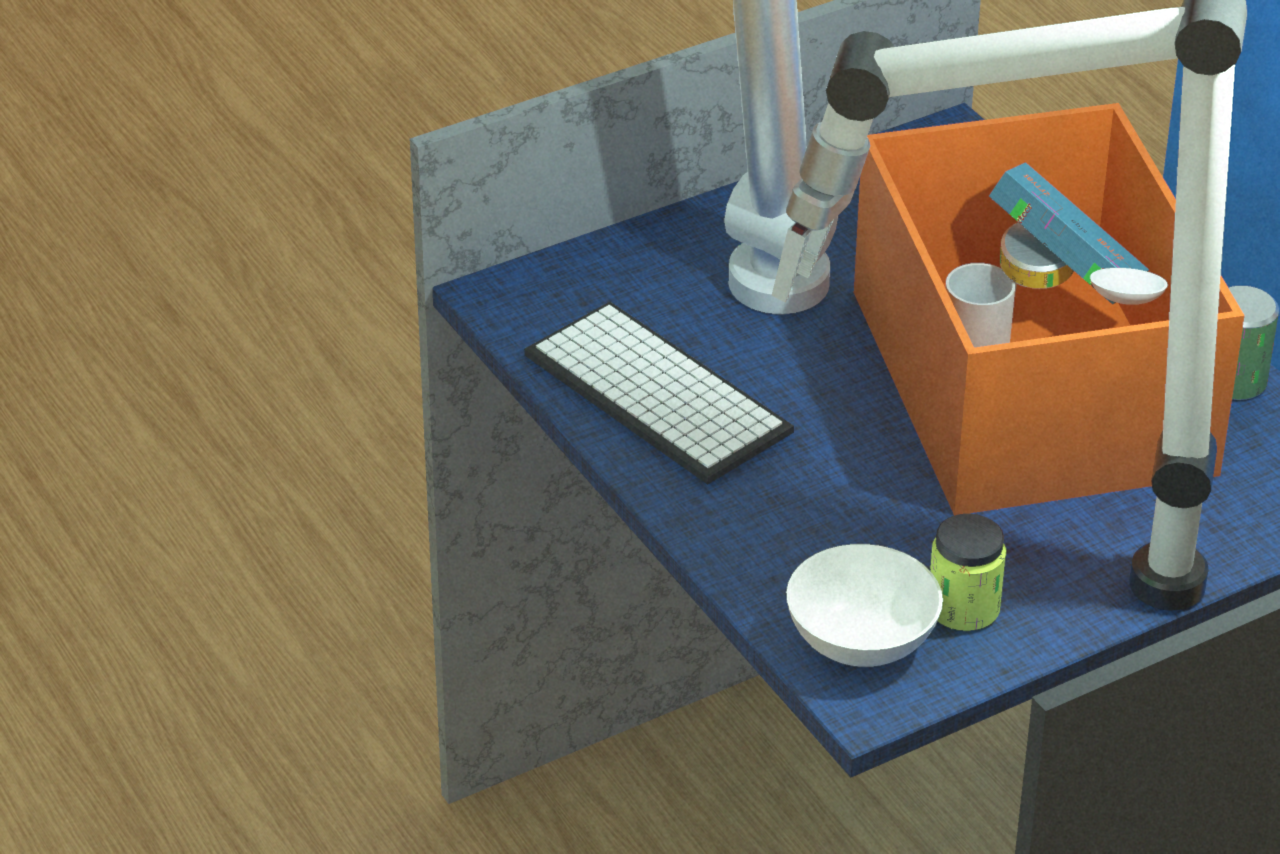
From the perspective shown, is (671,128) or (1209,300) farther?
(671,128)

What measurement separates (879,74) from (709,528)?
0.614 m

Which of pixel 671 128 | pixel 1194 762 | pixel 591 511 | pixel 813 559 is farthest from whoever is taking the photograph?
pixel 591 511

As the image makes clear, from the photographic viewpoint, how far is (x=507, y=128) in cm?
379.2

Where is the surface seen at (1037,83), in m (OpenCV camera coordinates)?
(0.680, -0.588, 5.722)

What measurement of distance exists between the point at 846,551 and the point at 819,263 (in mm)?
517

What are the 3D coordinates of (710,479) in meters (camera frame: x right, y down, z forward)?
(0.076, 0.057, 3.598)

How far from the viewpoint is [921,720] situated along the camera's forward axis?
3328 millimetres

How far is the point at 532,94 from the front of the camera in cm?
569.0

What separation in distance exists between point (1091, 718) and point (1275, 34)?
1.490 m

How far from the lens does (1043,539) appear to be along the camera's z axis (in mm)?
3537

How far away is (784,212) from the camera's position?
12.336 feet

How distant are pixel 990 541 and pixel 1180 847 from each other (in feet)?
1.319

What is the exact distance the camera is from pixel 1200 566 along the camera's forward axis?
345.3 cm

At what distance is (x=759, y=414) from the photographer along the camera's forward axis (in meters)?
3.667

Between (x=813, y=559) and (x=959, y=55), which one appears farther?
(x=813, y=559)

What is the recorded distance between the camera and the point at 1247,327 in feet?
11.960
